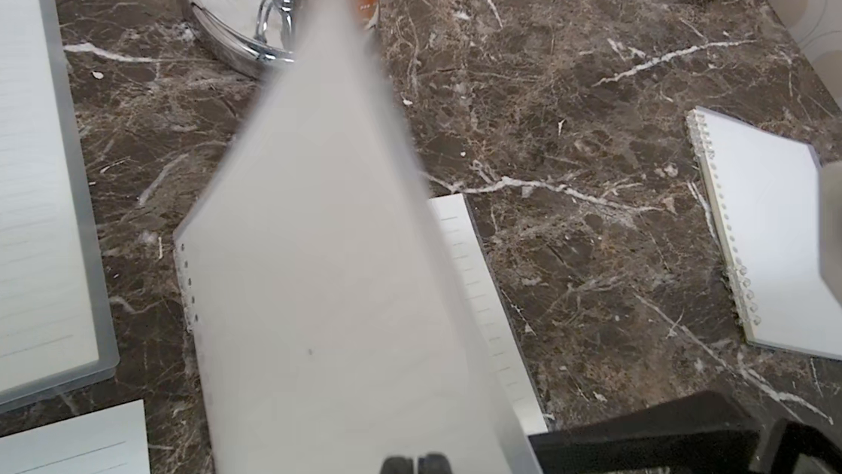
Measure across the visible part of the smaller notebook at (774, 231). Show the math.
Real size ≈ 20.9 cm
Edge pixels: (734, 119), (820, 355)
Apparent size = √((820 − 734)² + (355 − 119)²) = 251 px
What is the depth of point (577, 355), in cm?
33.3
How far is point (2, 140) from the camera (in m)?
0.279
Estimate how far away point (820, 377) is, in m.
0.389
